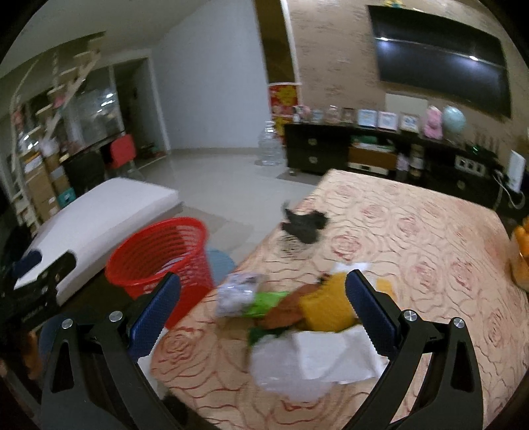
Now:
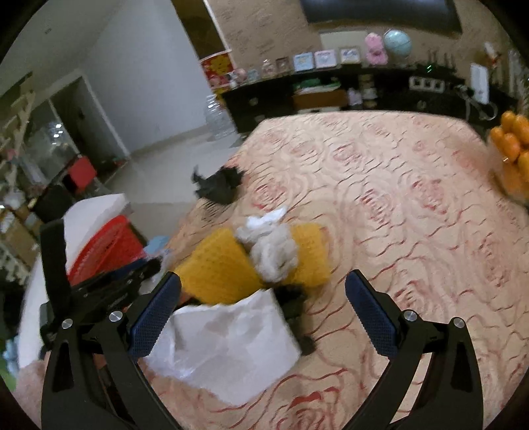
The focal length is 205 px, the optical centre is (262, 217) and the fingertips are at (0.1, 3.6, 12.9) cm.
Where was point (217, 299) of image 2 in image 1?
[327, 327]
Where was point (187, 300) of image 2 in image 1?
[295, 322]
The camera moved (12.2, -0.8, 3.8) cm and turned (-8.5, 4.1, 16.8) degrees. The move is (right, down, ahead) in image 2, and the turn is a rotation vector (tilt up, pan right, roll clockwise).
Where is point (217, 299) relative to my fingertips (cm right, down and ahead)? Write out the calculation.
Same point in image 1: (327, 327)
Lens distortion: too large to triangulate
Depth ~ 16.9 cm
Right of the camera ~ -4.0 cm
Down from the camera ~ 7.2 cm
Offset = (right, down, depth) - fingertips = (-4.0, 7.2, 16.9) - (0.1, 3.6, 12.9) = (-4.1, 3.6, 4.0) cm
Between the fingers? no
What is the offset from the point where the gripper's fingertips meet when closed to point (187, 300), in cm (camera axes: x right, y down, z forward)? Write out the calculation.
Same point in image 1: (295, 322)
Lens distortion: too large to triangulate
Depth ~ 18.5 cm
Right of the camera ~ -7.6 cm
Down from the camera ~ 8.4 cm
Offset = (right, down, depth) - fingertips = (-7.6, 8.4, 18.5) - (0.1, 3.6, 12.9) = (-7.7, 4.8, 5.6) cm
Between the fingers? no
